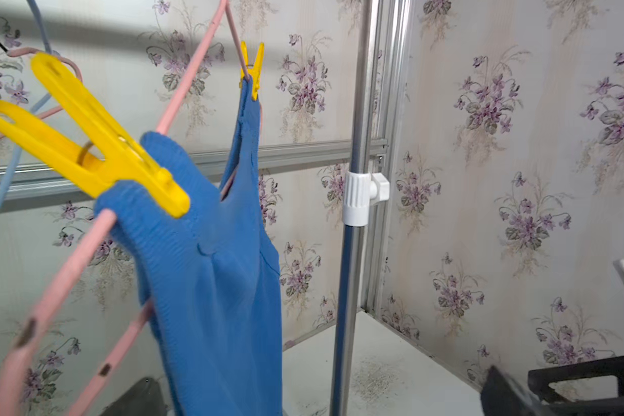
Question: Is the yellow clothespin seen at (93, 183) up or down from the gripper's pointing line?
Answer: up

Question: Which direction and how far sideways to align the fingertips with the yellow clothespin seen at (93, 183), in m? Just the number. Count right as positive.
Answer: -0.067

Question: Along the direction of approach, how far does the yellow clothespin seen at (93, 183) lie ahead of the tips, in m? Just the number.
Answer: 0.028

